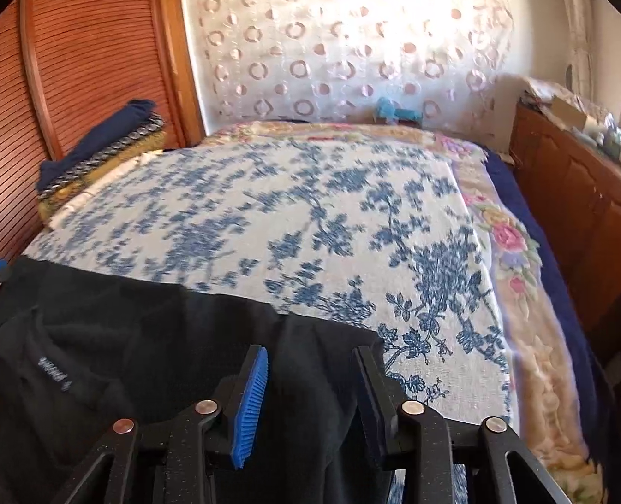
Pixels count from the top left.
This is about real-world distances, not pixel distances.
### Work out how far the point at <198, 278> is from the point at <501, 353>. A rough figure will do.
244mm

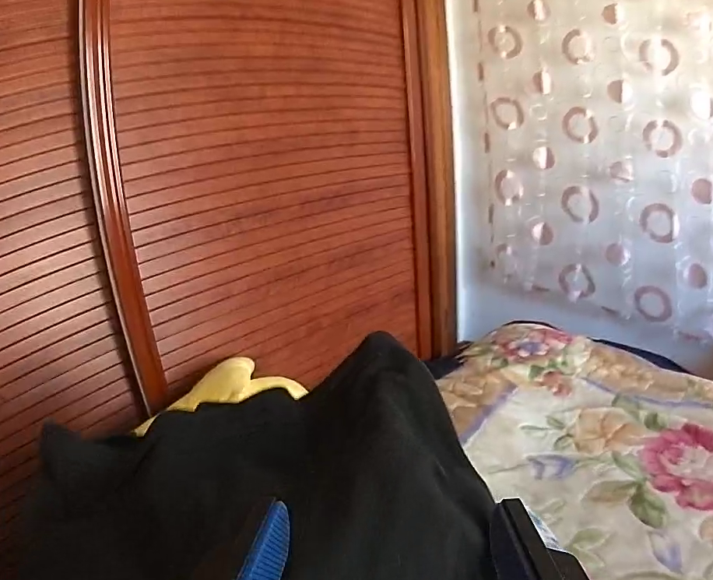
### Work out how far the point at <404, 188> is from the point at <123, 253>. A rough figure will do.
625mm

